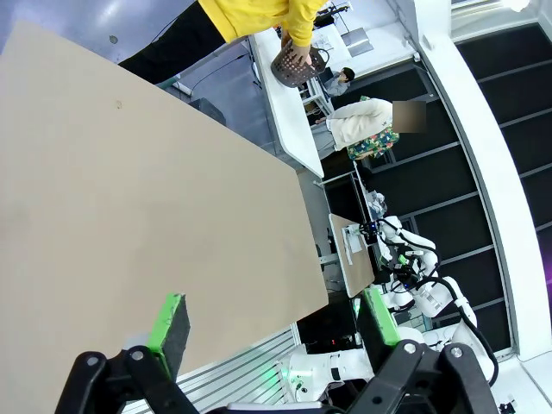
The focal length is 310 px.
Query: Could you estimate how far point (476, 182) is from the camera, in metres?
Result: roughly 3.871 metres
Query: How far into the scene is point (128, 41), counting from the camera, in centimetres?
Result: roughly 179.7 centimetres
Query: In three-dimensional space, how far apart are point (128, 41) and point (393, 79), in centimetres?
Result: roughly 399.1 centimetres
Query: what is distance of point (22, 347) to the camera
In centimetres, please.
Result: roughly 25.3 centimetres
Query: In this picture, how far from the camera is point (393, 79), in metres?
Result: roughly 4.395 metres
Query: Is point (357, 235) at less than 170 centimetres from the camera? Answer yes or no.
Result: no
